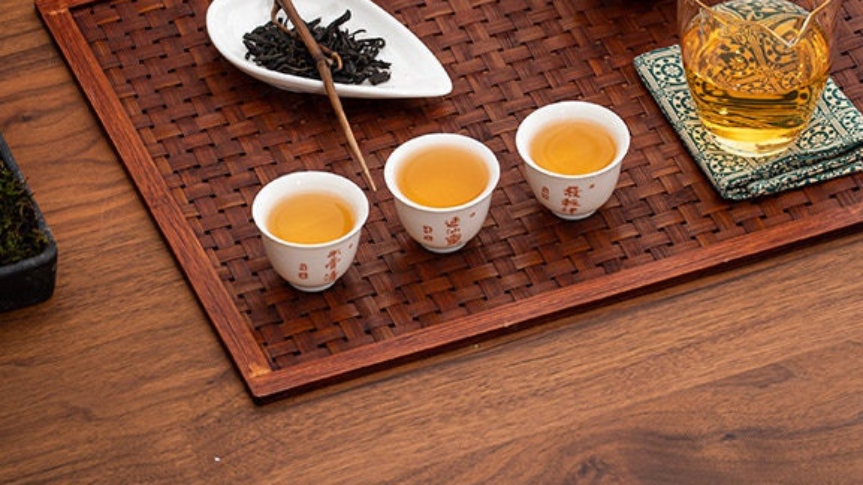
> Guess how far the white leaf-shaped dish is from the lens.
I'd say 1.60 m.
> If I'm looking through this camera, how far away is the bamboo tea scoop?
It's roughly 1.55 m from the lens.
